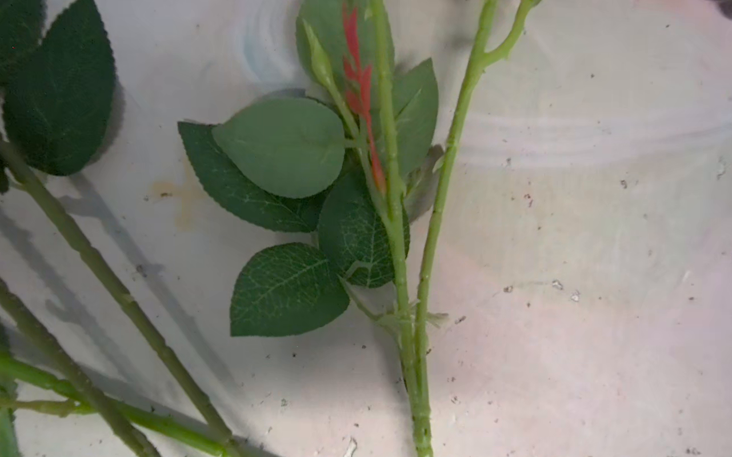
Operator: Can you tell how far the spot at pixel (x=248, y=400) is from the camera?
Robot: 13.1cm
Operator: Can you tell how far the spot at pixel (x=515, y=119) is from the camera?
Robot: 15.3cm
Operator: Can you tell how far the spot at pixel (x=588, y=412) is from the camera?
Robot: 14.5cm
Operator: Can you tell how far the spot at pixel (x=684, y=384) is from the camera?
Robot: 15.1cm
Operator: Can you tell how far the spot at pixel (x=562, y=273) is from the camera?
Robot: 15.0cm
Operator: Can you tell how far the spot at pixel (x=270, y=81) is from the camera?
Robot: 14.5cm
